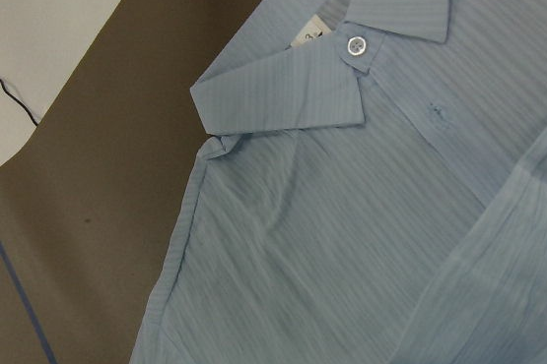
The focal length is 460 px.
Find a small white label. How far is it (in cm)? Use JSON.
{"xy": [316, 27], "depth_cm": 29.6}
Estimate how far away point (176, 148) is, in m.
0.351
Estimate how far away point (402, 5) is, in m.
0.269
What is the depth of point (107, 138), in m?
0.387
